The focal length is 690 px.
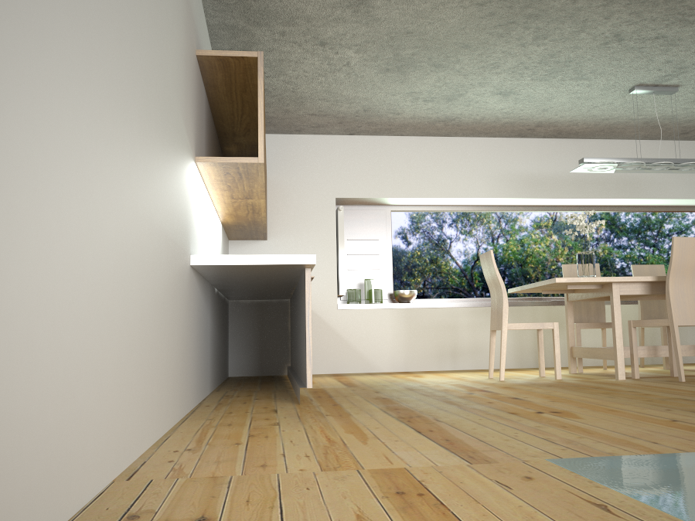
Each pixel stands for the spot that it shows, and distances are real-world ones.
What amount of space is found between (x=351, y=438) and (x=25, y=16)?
1.74 metres

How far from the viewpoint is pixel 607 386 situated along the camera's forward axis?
14.6 feet

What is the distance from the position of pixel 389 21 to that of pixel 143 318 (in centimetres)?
307

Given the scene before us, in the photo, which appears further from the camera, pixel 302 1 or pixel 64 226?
pixel 302 1

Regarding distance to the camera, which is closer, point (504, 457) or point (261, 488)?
point (261, 488)

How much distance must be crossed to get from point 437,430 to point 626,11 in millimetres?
3301

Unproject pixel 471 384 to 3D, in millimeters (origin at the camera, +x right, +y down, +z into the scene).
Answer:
(898, 894, 4938)

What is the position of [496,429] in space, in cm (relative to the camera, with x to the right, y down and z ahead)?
(57, 64, 259)

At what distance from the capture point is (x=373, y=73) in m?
5.45

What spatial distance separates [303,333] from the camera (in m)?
4.06

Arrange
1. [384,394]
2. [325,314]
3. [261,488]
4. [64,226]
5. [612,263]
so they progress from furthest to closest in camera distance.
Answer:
1. [612,263]
2. [325,314]
3. [384,394]
4. [261,488]
5. [64,226]

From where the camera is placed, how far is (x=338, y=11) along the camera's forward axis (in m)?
4.42

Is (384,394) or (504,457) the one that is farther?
(384,394)

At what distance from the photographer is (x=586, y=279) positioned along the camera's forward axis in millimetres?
4986

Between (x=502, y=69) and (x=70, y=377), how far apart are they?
472 centimetres

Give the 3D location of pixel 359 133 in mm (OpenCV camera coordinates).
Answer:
(121, -1316, 7073)

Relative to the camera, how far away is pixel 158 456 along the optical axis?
2.17 metres

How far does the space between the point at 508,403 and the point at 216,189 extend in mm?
2318

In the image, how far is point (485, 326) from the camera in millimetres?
7064

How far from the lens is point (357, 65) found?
5.30m

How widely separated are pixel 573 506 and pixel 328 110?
5328 millimetres

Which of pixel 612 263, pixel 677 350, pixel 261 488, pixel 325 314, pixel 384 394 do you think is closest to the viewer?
pixel 261 488

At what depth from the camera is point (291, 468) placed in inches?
75.3
